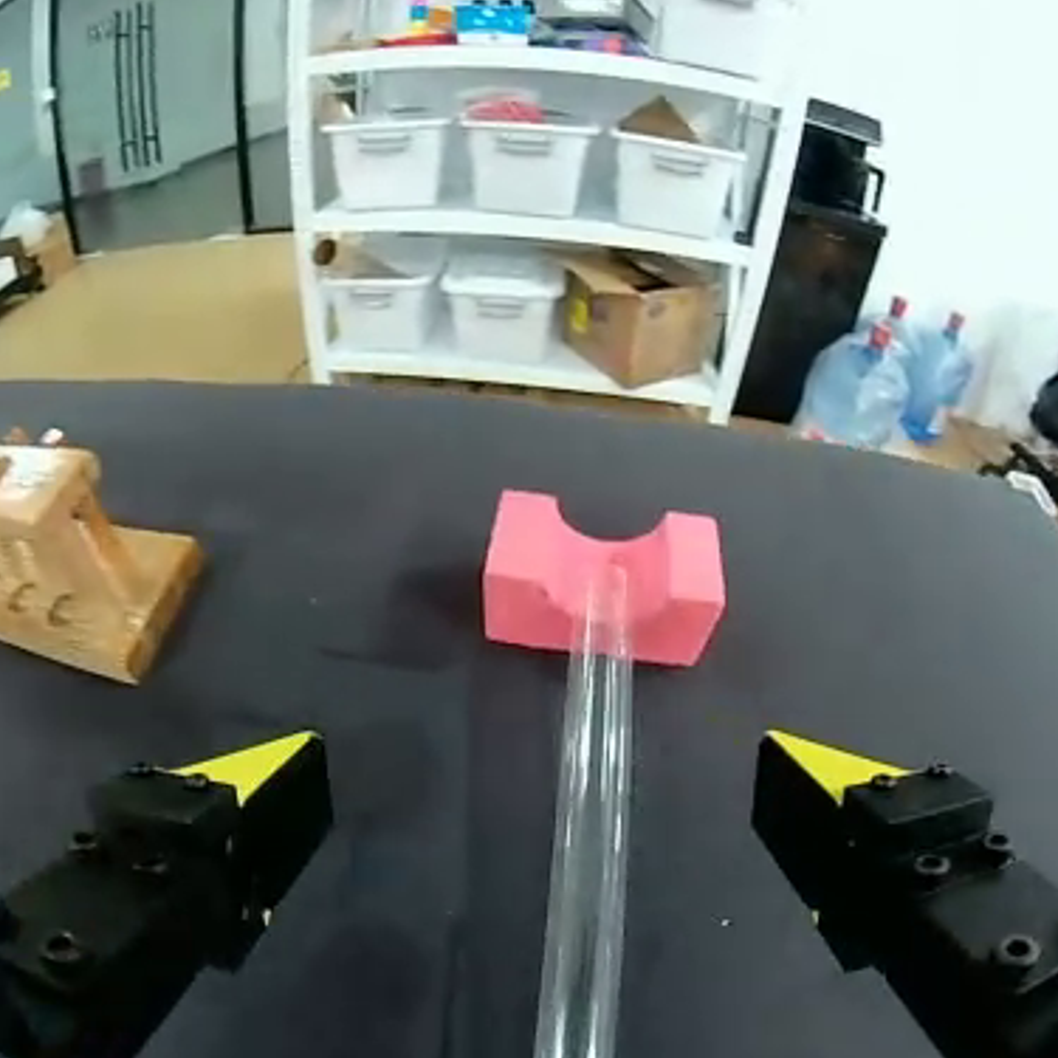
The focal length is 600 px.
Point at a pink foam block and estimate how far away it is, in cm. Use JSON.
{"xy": [545, 565], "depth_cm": 19.9}
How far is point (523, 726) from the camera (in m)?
0.195
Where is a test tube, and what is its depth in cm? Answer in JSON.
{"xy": [582, 949], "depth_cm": 13.6}
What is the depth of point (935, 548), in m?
0.285
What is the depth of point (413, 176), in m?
1.179
